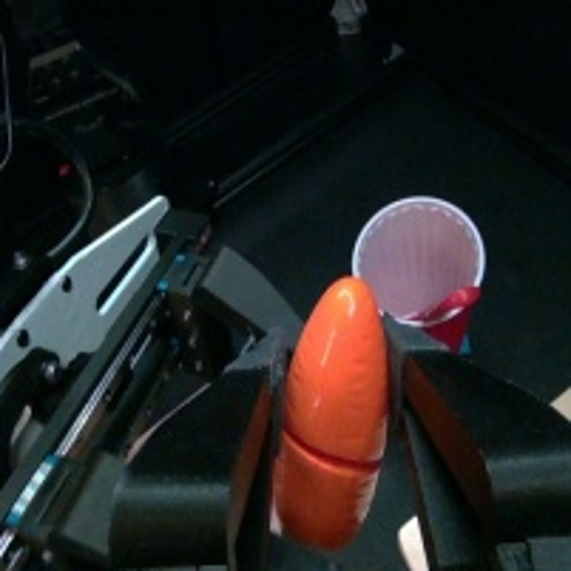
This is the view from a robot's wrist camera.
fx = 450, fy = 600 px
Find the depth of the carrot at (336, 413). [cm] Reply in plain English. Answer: Approximately 11.9 cm.
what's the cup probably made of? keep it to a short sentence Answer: The cup looks like it's made of plastic.
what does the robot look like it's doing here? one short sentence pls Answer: It seems to be picking up or moving a toy-like vegetable it has gripped, with a cup nearby.
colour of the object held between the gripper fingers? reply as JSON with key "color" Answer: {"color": "orange"}
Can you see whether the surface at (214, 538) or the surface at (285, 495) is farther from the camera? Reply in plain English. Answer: My answer is the surface at (285, 495).
